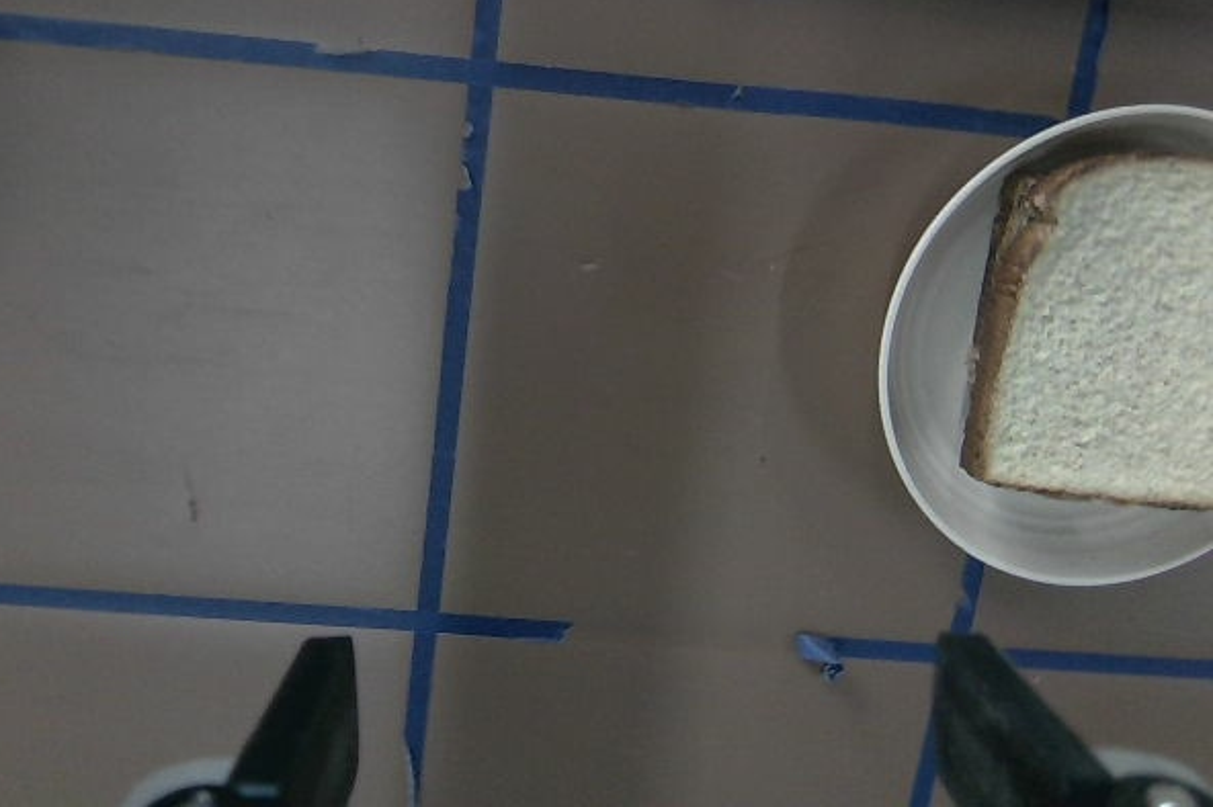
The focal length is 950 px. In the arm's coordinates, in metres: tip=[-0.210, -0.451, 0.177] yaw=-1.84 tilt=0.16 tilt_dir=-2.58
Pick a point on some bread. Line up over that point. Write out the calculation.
Bread: pixel (1093, 371)
Spot straight below the gripper: (527, 334)
Offset right in the image: about 0.219 m
Offset up in the image: about -0.016 m
Image right, in the arm's axes = (cos(yaw), sin(yaw)) = (cos(-1.84), sin(-1.84)) = (-0.266, -0.964)
Image up, in the arm's axes = (-sin(yaw), cos(yaw)) = (0.964, -0.266)
Move = offset right * image right + offset up * image up = 0.219 * (-0.266, -0.964) + (-0.016) * (0.964, -0.266) = (-0.074, -0.207) m
Goal = tip + move = (-0.210, -0.451) + (-0.074, -0.207) = (-0.284, -0.658) m
Distance to move = sqrt((-0.074)^2 + (-0.207)^2) = 0.220 m
Lined up before moving (within 0.02 m)? 0.220 >= 0.02, so no
